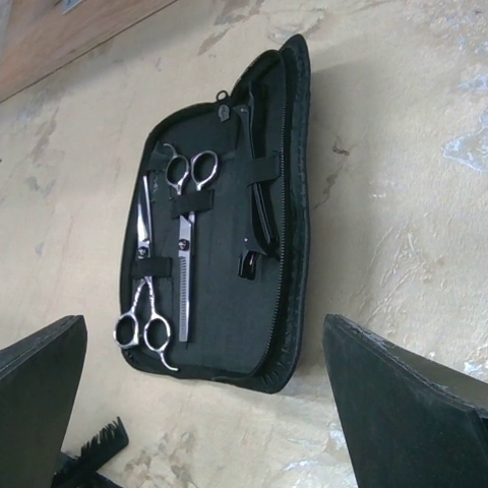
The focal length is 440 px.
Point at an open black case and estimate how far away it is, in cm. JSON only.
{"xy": [298, 153], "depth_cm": 23.7}
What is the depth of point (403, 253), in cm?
24.3
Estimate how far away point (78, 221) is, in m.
0.45
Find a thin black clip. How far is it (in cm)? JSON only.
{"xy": [259, 203], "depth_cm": 26.2}
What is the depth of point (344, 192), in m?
0.27
